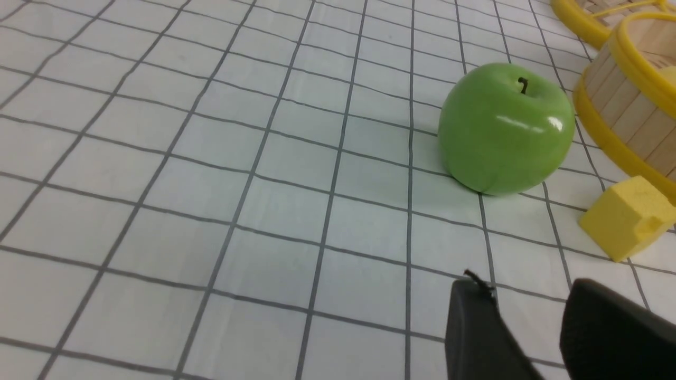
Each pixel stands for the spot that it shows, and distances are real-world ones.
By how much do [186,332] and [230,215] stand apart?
0.230 ft

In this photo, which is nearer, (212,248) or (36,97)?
(212,248)

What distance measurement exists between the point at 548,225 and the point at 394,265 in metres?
0.12

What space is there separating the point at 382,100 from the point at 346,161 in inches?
3.33

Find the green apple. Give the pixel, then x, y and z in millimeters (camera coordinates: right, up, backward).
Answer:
[505, 127], at (94, 39, -272)

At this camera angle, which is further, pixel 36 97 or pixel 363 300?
pixel 36 97

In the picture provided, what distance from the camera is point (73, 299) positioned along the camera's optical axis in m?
0.20

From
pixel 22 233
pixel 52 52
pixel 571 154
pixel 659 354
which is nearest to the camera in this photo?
pixel 659 354

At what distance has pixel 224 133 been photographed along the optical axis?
29.9 centimetres

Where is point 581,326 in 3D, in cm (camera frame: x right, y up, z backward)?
(5.3, -2.9, -10.5)

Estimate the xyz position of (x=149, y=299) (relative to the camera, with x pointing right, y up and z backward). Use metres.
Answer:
(-0.085, -0.046, -0.213)

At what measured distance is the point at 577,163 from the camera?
371mm

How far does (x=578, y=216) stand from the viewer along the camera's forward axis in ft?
1.08

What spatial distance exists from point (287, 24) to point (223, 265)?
25.5cm

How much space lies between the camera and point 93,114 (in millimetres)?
283

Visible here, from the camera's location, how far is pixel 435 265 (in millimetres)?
268

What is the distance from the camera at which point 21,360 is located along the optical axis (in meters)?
0.18

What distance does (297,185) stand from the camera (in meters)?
0.28
